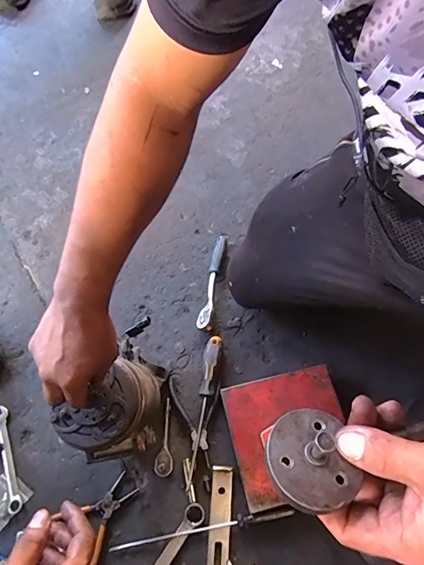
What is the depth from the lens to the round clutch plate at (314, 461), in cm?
23.2
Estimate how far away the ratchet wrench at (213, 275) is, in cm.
76.7
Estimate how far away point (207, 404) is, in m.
0.652
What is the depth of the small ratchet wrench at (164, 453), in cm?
65.1
